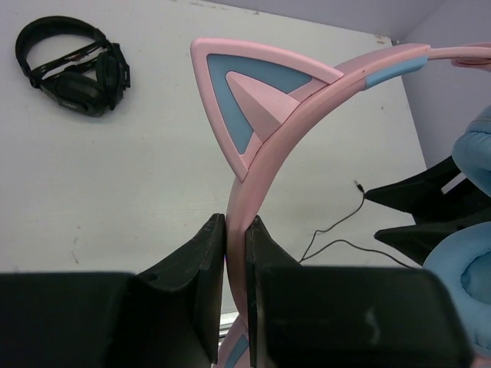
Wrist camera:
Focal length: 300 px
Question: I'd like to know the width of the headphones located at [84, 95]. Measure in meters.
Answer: 0.199 meters.

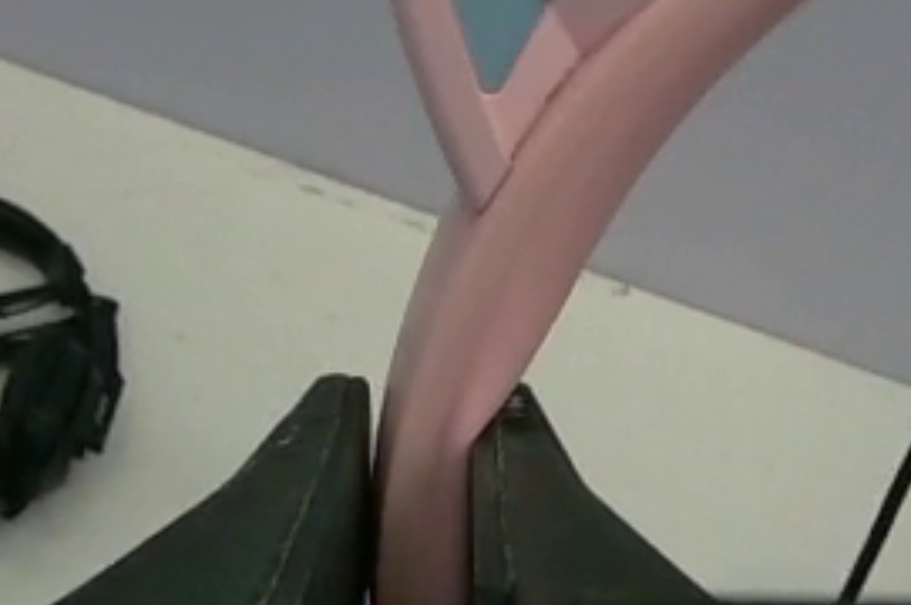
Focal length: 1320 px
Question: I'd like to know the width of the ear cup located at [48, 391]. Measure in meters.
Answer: 0.041 meters.

